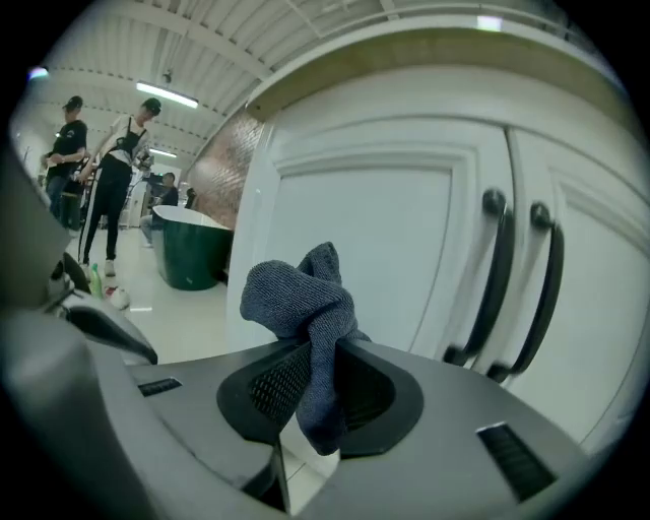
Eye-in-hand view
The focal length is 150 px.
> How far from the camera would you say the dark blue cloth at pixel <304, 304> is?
9.2 cm
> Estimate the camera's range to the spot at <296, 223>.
17.6 cm
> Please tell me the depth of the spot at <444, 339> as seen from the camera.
8.9 cm
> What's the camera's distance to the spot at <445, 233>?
9.6 cm
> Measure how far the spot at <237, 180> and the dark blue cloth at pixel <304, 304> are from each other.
172.1 cm
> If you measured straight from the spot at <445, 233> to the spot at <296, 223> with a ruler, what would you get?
14.9 cm
